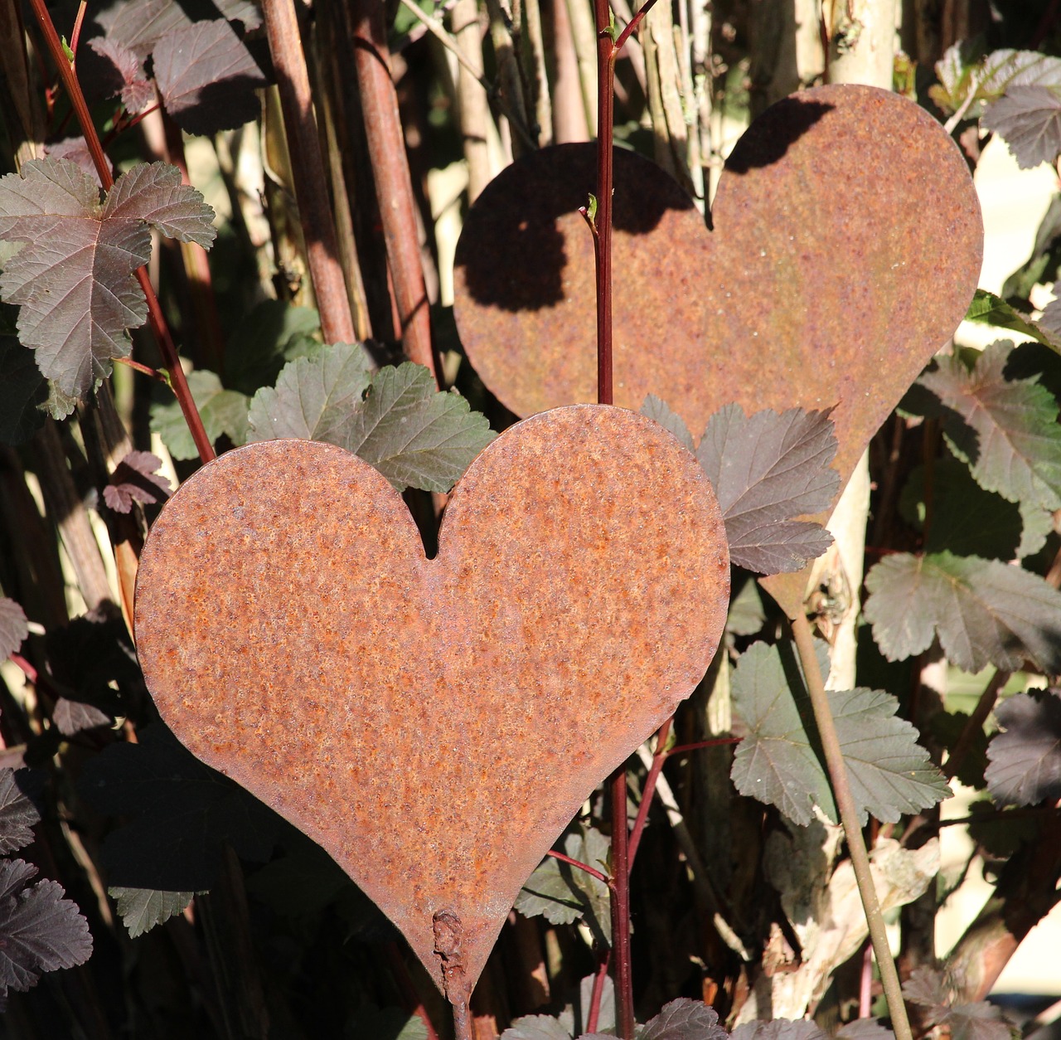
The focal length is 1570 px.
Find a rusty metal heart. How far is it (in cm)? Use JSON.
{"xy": [433, 648], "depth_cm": 38.7}
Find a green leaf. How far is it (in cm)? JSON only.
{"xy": [796, 754], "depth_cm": 46.7}
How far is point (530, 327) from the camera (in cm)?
45.6
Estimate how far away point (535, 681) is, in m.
0.391
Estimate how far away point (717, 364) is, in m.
0.453
